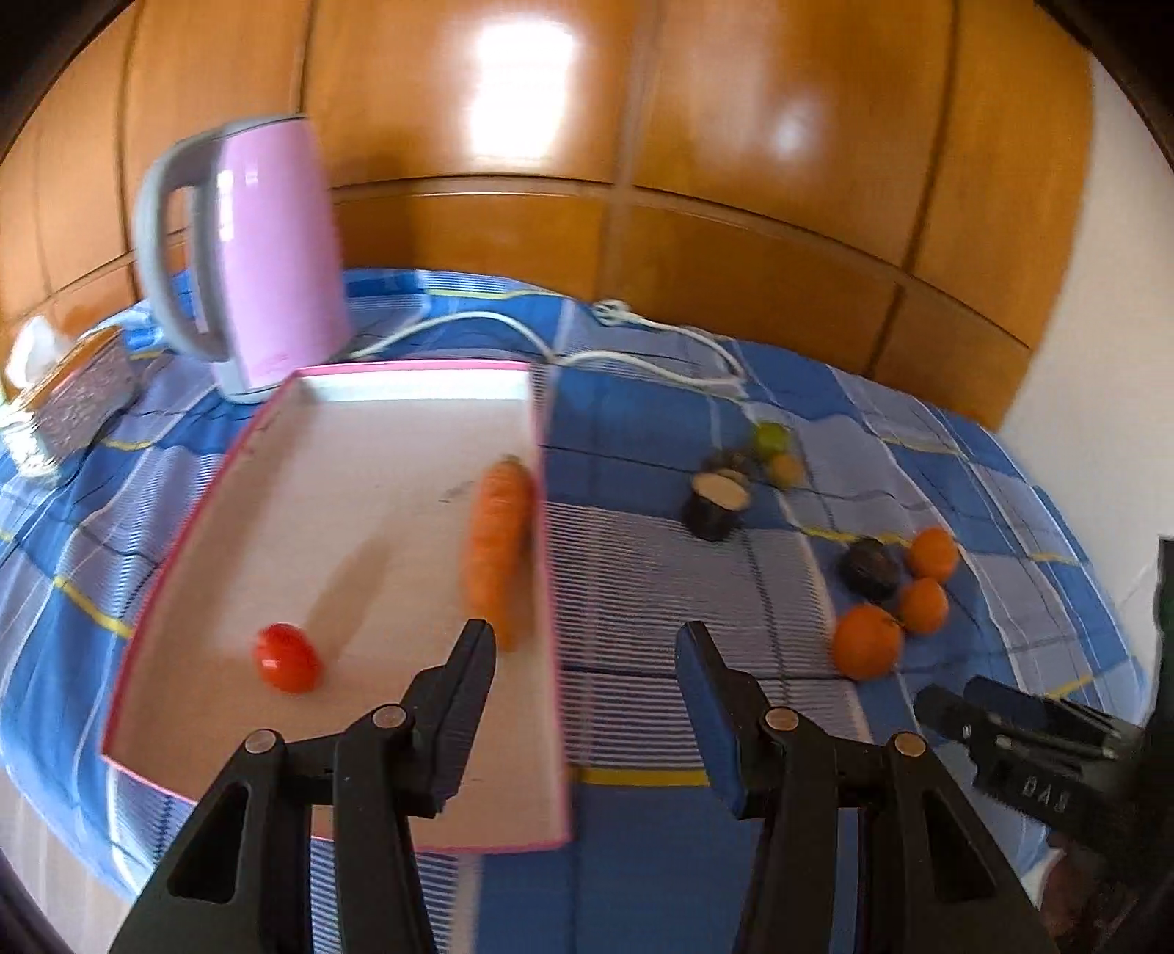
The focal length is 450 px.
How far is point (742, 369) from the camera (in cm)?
42.3
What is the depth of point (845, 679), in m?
0.186
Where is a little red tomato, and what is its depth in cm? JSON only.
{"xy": [287, 660], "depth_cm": 13.4}
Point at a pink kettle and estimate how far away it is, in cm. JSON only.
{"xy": [266, 266], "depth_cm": 23.5}
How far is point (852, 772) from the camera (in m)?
0.062
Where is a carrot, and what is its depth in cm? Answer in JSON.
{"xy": [503, 505], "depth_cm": 20.2}
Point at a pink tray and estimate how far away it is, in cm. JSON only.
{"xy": [332, 521], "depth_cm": 21.5}
